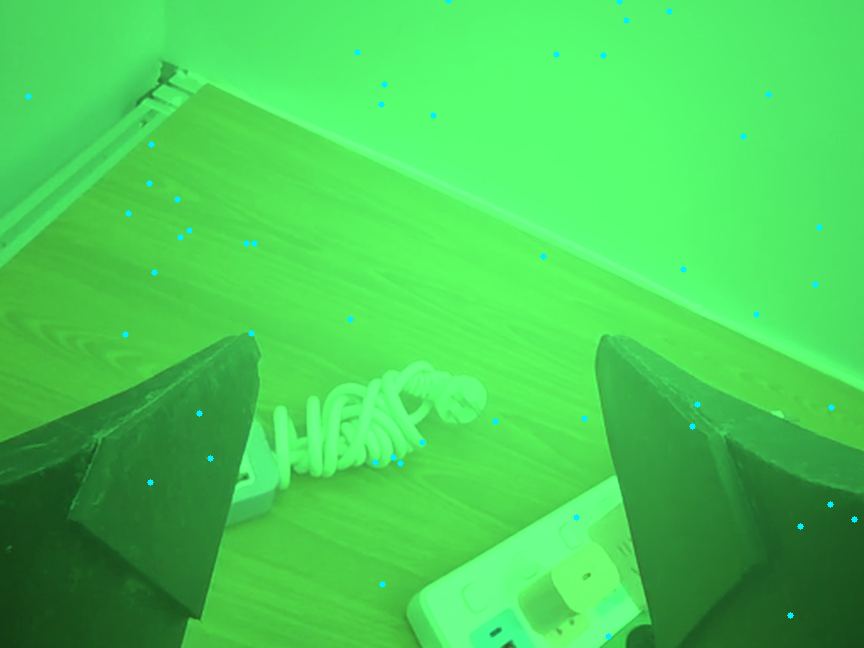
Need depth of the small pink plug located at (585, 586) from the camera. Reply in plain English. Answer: Along the camera's viewing axis, the small pink plug located at (585, 586) is 36.0 cm out.
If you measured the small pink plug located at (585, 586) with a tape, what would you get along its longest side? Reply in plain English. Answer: The true length of the small pink plug located at (585, 586), not its pixel size, is 5.9 cm.
